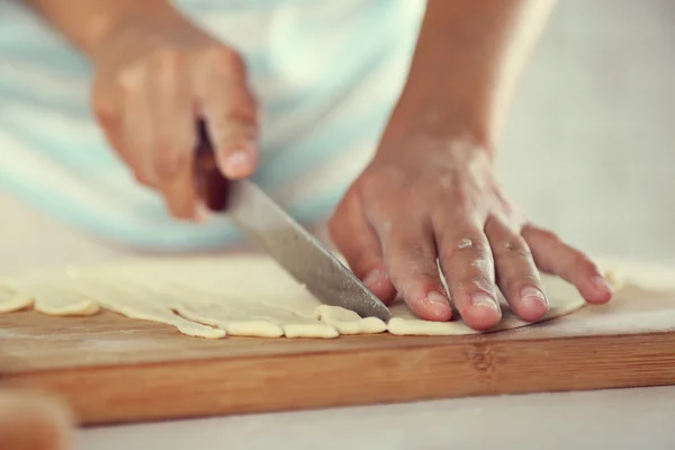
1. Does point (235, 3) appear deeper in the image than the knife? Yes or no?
yes
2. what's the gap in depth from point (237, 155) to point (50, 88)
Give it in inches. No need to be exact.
8 inches
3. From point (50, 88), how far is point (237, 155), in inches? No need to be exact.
11 inches
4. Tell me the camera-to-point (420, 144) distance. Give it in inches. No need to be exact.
32 inches
